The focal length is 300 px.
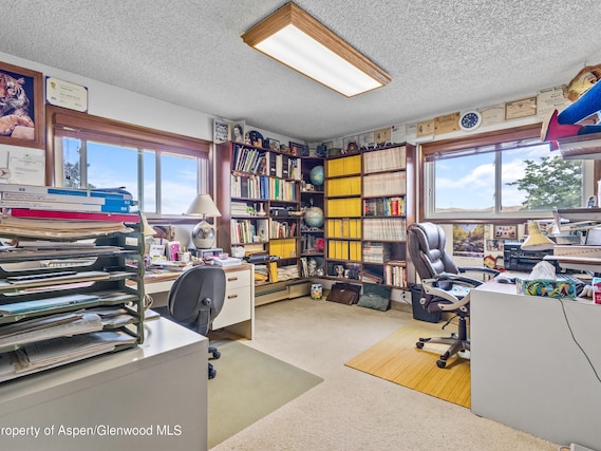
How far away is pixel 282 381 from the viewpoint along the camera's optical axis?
206cm

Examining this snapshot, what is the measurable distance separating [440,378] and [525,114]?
8.79 ft

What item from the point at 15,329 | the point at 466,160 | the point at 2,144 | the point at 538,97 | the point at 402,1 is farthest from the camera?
the point at 466,160

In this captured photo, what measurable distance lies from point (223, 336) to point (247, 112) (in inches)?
95.3

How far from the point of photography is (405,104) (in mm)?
3273

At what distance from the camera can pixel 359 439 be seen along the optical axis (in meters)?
1.53

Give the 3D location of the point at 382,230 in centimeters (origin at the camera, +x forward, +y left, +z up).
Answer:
(391, -104, -7)

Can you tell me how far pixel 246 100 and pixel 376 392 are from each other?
2.80 metres

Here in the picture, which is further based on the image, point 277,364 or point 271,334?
point 271,334

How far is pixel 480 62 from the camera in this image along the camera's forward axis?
2.44 m

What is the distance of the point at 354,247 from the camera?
4.19 m

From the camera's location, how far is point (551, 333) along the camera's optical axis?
155cm

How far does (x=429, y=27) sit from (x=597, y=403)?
2217 millimetres

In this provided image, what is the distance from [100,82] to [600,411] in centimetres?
396

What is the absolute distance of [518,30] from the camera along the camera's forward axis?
2.02m

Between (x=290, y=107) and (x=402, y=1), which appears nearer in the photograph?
(x=402, y=1)

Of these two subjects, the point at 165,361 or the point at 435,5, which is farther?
the point at 435,5

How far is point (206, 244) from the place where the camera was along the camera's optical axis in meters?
3.05

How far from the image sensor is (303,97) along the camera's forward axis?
304cm

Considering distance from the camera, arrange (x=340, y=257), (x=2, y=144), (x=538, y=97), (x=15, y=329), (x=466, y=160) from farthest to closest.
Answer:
(x=340, y=257), (x=466, y=160), (x=538, y=97), (x=2, y=144), (x=15, y=329)

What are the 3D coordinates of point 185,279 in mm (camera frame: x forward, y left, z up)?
(1953, 758, -355)

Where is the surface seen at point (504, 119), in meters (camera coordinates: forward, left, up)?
(3.22, -2.10, 1.09)

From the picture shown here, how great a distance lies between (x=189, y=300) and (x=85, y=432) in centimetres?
132
